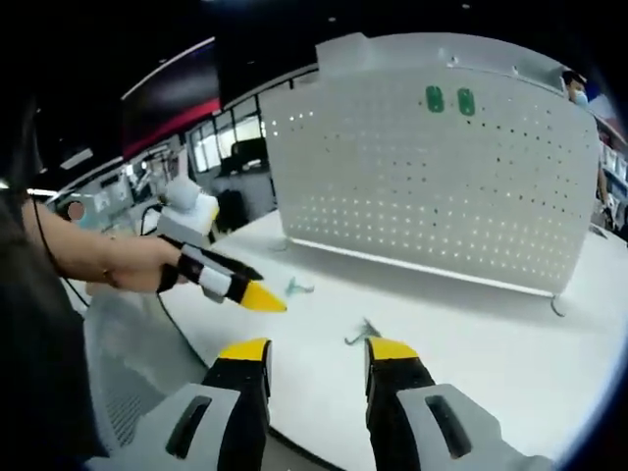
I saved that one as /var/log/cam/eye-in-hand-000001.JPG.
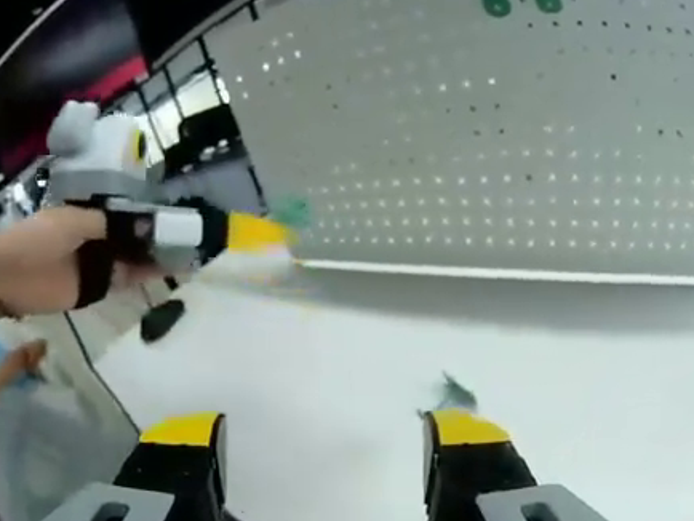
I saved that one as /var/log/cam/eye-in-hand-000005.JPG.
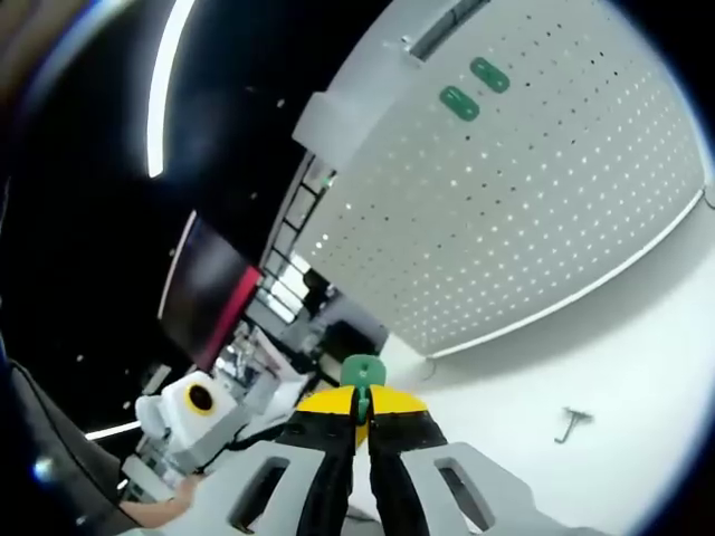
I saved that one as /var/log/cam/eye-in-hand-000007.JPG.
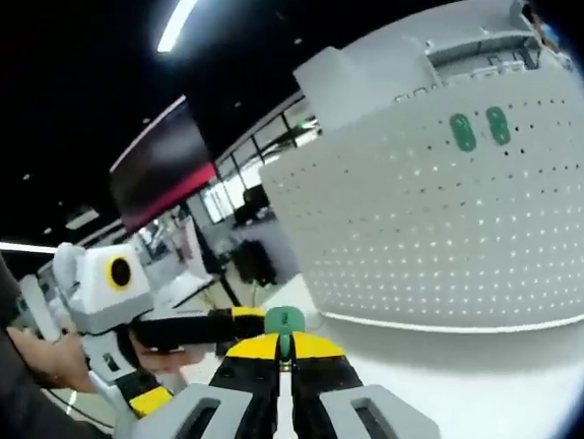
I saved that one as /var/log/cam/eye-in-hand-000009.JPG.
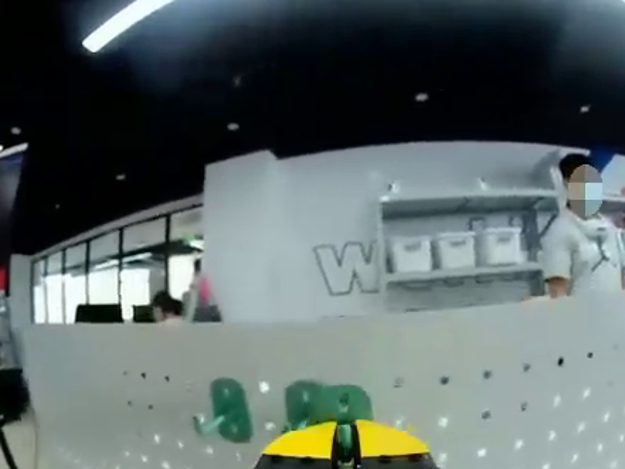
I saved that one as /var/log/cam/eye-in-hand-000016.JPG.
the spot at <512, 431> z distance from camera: 0.119 m.
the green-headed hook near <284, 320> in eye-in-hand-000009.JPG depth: 0.125 m.
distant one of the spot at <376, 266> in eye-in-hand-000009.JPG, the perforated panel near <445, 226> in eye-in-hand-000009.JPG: The spot at <376, 266> in eye-in-hand-000009.JPG.
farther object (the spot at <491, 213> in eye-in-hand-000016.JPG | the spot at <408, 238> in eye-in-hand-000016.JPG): The spot at <491, 213> in eye-in-hand-000016.JPG.
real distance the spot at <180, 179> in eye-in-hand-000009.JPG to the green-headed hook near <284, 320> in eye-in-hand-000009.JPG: 0.694 m.
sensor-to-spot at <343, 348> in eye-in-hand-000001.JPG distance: 0.257 m.
